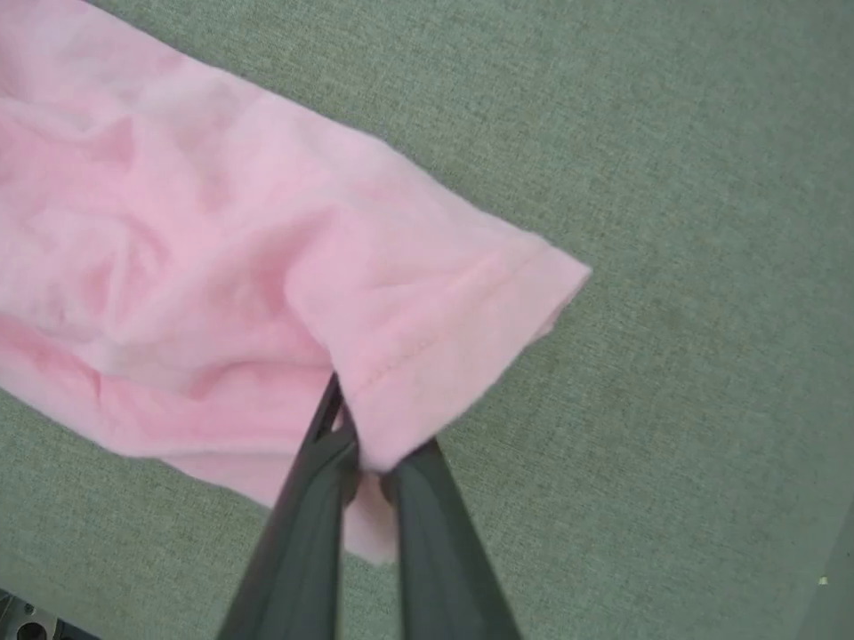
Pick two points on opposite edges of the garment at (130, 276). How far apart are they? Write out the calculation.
Physical span ≈ 14.3 cm
Edge pixels: (62, 422), (226, 73)
Span in pixels = √((226 - 62)² + (422 - 73)²) = 386 px
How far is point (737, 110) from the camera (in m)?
0.188
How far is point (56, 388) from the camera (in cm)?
15.8
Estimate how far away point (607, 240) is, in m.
0.180
